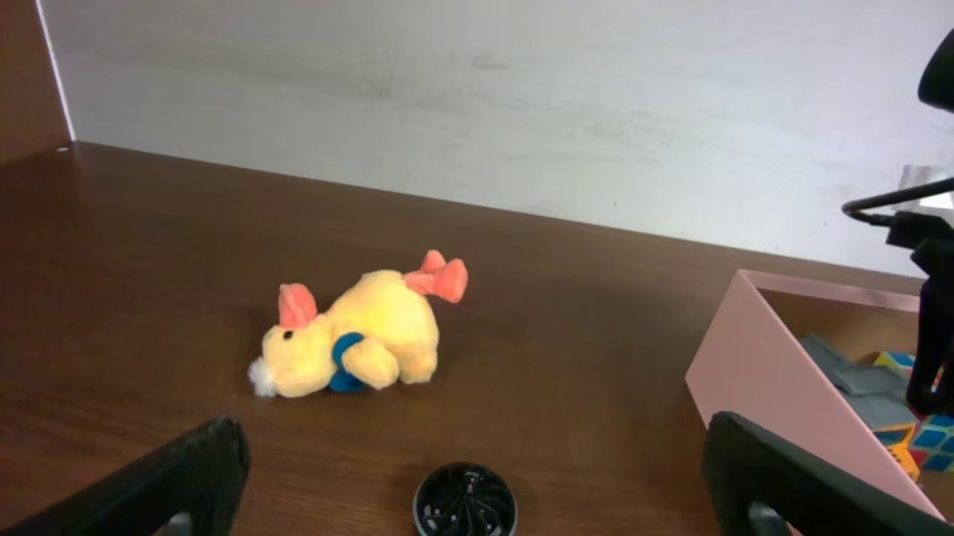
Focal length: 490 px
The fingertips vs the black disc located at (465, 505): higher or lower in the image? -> higher
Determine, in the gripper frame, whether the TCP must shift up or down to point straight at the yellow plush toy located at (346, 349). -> down
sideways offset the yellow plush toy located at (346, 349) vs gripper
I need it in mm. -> left by 82
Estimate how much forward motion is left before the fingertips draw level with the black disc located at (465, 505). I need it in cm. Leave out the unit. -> 9
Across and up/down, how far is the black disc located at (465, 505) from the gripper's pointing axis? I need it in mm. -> left by 6; down by 136
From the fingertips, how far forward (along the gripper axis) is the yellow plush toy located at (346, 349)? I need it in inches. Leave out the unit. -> 7
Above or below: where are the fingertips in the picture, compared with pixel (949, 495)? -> above
